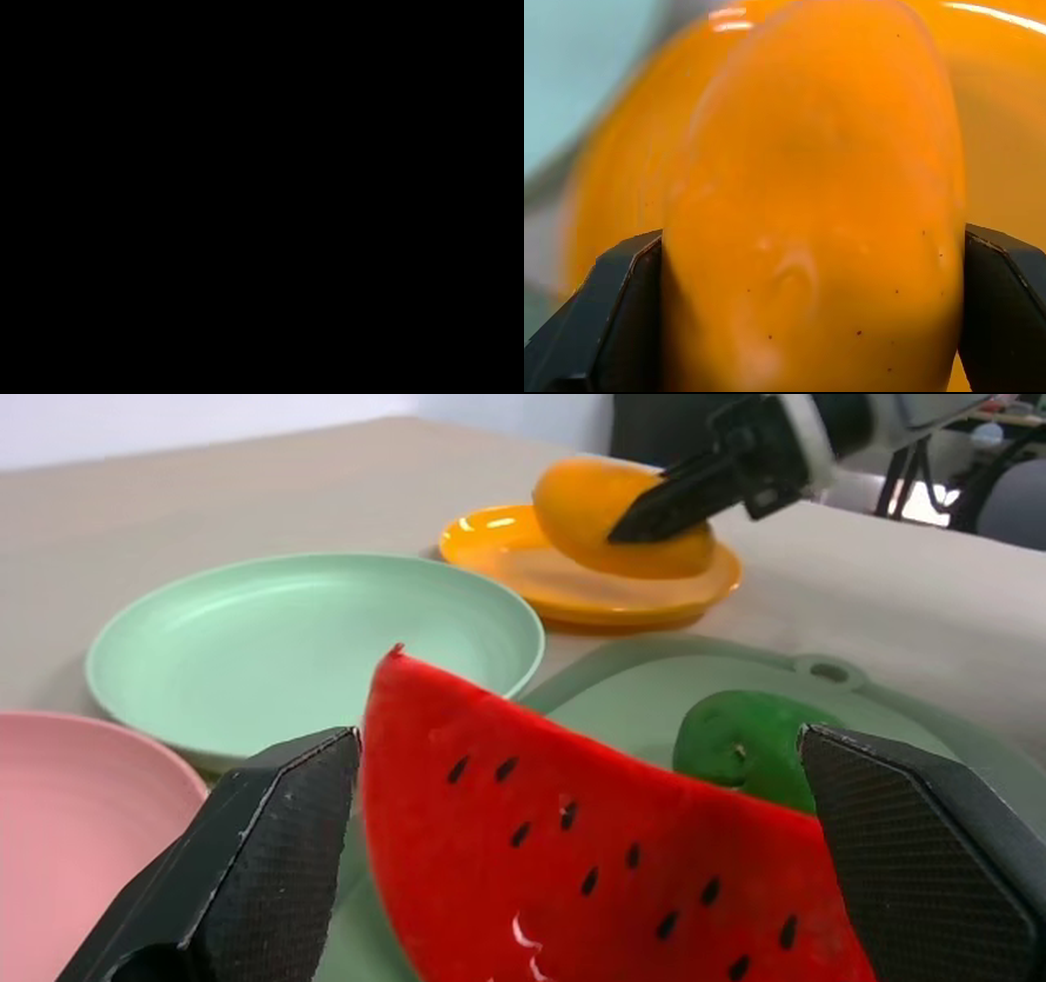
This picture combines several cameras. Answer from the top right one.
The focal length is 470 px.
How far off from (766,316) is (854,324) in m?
0.013

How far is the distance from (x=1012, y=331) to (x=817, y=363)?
30mm

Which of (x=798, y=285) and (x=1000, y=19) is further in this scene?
(x=1000, y=19)

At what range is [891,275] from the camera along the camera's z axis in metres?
0.070

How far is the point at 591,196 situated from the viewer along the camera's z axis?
5.89 inches

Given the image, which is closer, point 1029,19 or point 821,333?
point 821,333

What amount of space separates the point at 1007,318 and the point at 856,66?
0.047m

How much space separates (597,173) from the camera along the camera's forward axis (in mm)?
152

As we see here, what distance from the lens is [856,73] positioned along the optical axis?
8.1 centimetres

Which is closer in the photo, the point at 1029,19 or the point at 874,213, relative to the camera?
the point at 874,213

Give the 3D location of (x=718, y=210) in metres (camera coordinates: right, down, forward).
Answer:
(-0.011, 0.002, 0.075)

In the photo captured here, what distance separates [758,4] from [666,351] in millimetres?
143

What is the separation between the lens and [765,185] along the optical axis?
75 mm

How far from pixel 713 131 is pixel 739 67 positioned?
0.52 inches

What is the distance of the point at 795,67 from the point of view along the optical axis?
8.1 cm

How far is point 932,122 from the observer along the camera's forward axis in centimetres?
8.6

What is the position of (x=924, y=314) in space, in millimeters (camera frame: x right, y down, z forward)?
(21, 18, 72)

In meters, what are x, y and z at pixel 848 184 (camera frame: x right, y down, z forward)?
(0.010, -0.002, 0.074)

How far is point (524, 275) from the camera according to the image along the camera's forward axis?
0.505 feet

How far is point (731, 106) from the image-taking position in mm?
82
